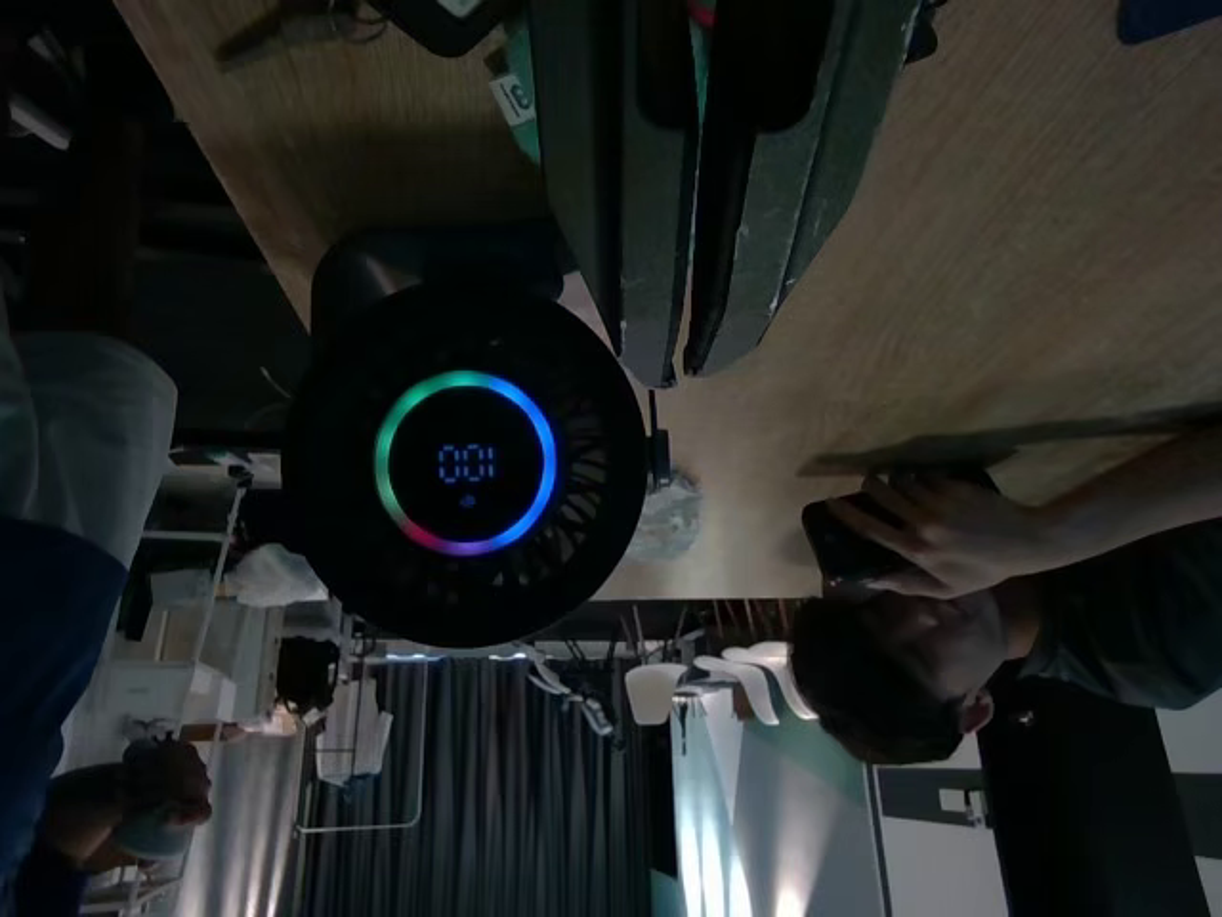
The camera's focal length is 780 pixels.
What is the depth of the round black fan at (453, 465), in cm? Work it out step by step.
Real size: about 12.3 cm
Opposite edges: (284, 448), (645, 486)
Size in pixels = sqrt((645 - 284)^2 + (486 - 448)^2) = 363 px
Depth = focal length * real size / size in pixels = 780 * 12.3 / 363 = 26.4 cm
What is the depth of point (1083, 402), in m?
0.528
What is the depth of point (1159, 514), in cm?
54.1
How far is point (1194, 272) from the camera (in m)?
0.385
